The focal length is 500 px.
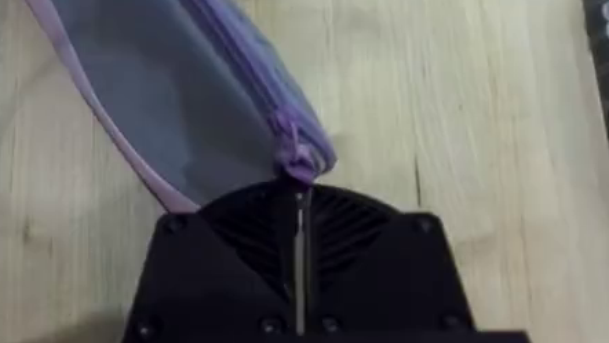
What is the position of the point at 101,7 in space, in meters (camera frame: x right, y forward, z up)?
(-0.101, 0.246, 0.082)

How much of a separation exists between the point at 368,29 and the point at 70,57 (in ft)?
0.567

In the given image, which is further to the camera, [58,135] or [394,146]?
[394,146]

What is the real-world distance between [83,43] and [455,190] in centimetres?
22.4

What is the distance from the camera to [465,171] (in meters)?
0.308

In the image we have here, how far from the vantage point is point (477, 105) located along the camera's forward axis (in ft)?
1.046

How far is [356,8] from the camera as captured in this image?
312 mm

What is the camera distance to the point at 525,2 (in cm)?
34.2

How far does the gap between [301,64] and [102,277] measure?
0.522ft

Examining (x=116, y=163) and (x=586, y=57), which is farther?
(x=586, y=57)

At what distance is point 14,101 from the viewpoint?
257 millimetres

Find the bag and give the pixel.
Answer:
[153, 58]

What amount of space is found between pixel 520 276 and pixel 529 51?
14.7 cm

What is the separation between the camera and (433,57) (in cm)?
31.8

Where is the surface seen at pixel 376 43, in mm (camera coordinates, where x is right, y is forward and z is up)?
(45, 310, 80)

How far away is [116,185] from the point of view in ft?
0.856

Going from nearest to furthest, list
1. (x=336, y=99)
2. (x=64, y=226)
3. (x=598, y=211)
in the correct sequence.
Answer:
1. (x=64, y=226)
2. (x=336, y=99)
3. (x=598, y=211)

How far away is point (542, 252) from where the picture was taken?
310 mm
